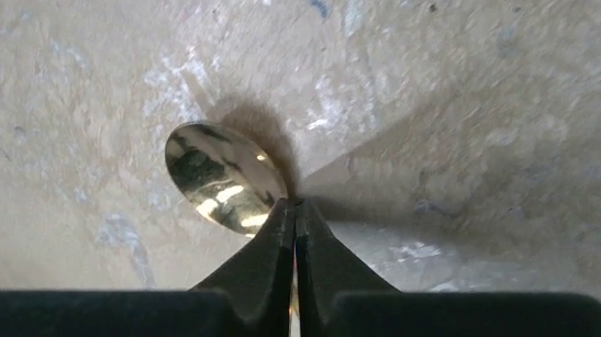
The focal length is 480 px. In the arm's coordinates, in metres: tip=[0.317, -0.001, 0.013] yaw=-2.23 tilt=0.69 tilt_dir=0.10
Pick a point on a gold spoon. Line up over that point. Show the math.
Gold spoon: at (220, 175)
Going straight down, the gripper lands at: (301, 202)
Offset right in the image ≈ -0.021 m
Offset up in the image ≈ 0.010 m
Image right, in the arm's axes = (cos(yaw), sin(yaw)) = (cos(-2.23), sin(-2.23)) = (-0.612, -0.790)
Image up, in the arm's axes = (-sin(yaw), cos(yaw)) = (0.790, -0.612)
Move = offset right × image right + offset up × image up = -0.021 × (-0.612, -0.790) + 0.010 × (0.790, -0.612) = (0.021, 0.010) m
New position = tip + move = (0.317, -0.001) + (0.021, 0.010) = (0.338, 0.009) m
Distance to move = √(0.021² + 0.010²) = 0.023 m
Lined up to begin with (within 0.02 m)? 0.023 ≥ 0.02, so no
